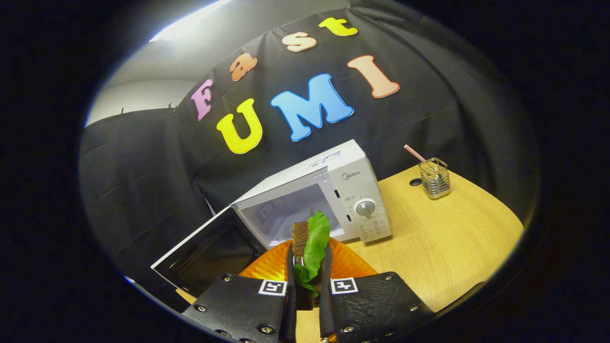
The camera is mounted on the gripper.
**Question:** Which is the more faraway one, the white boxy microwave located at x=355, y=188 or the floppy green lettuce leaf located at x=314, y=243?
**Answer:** The white boxy microwave

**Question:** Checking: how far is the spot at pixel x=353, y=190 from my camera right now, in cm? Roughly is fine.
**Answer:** 30 cm

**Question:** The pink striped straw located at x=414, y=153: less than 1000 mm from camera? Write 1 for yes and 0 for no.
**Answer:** 1

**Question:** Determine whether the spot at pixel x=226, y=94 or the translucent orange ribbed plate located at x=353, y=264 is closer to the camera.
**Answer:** The translucent orange ribbed plate located at x=353, y=264

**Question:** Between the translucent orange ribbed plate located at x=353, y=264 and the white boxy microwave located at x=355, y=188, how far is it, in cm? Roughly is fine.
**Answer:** 22 cm

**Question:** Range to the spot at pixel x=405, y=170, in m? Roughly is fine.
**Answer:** 0.65 m

